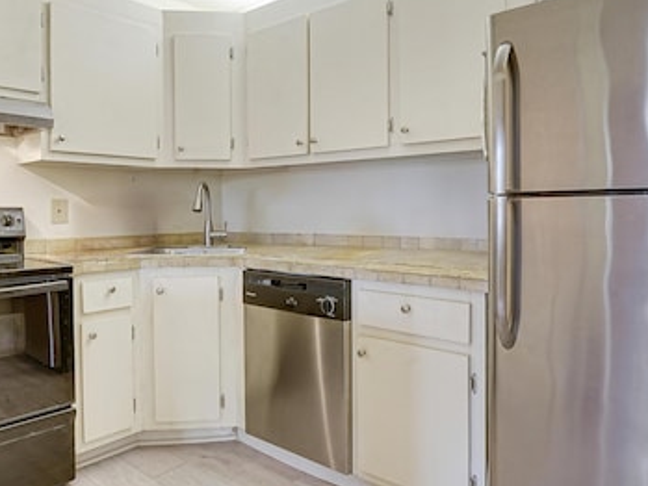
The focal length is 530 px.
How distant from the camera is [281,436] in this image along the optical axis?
2265mm

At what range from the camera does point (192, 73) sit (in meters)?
2.63

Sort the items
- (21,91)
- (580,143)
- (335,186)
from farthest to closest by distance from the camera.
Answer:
(335,186) > (21,91) > (580,143)

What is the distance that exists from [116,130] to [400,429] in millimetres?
1777

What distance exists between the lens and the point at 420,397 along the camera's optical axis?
180 cm

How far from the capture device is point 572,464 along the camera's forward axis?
127 cm

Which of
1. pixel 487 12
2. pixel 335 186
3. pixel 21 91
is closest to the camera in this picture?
pixel 487 12

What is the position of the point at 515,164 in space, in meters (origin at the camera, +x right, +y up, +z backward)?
(0.48, 0.20, -1.29)

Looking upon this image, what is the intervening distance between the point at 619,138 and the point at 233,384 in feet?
6.19

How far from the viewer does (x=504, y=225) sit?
1.31 m

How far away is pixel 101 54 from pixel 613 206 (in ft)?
7.20

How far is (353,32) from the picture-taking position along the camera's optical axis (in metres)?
2.21

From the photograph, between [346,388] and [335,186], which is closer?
[346,388]

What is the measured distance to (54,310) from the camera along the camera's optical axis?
2.09m

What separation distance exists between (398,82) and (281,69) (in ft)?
2.22

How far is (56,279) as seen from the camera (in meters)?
2.08

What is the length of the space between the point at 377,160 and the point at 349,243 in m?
0.46

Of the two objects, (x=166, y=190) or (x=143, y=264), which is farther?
(x=166, y=190)

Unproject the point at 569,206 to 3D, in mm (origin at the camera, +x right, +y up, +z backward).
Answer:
(576, 87, -1212)

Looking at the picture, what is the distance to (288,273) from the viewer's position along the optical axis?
2162mm

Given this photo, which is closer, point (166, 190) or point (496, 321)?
point (496, 321)

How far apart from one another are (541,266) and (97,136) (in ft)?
6.51

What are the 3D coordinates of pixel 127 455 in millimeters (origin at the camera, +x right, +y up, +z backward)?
(-841, -908, -2431)
